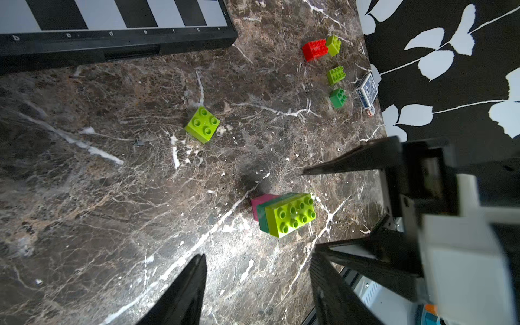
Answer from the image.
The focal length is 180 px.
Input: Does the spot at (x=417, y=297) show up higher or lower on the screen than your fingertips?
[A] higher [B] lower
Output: [B]
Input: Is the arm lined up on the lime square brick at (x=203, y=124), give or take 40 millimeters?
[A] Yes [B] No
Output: [B]
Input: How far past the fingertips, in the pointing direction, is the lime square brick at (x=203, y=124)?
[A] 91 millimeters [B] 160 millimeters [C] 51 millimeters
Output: [B]
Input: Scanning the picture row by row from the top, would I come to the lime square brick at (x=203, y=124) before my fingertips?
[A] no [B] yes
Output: [B]
